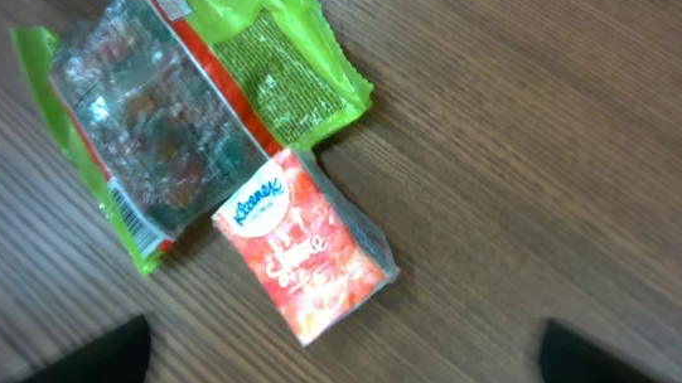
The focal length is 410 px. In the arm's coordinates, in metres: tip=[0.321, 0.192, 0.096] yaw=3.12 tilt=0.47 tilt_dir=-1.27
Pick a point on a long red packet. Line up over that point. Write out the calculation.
Long red packet: at (314, 250)
Spot straight below the gripper: (374, 274)
Gap right in the picture ≈ -0.026 m
Gap up in the picture ≈ 0.009 m
Picture right, in the arm's axes = (cos(yaw), sin(yaw)) = (cos(3.12), sin(3.12)) = (-1.000, 0.022)
Picture up, in the arm's axes = (-sin(yaw), cos(yaw)) = (-0.022, -1.000)
Move = gap right × picture right + gap up × picture up = -0.026 × (-1.000, 0.022) + 0.009 × (-0.022, -1.000) = (0.026, -0.010) m
New position = tip + move = (0.321, 0.192) + (0.026, -0.010) = (0.347, 0.182) m
Length of the move = √(0.026² + (-0.010)²) = 0.028 m
Lined up before moving (within 0.02 m)? 0.028 ≥ 0.02, so no
